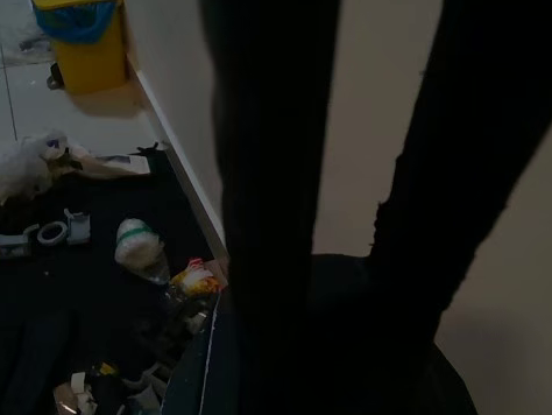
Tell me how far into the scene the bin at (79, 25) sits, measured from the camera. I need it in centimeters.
70.4 cm.
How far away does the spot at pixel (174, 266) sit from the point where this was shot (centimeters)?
53.7 cm.
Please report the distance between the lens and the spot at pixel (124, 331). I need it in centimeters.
47.3 cm.
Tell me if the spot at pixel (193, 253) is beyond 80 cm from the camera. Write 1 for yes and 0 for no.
0
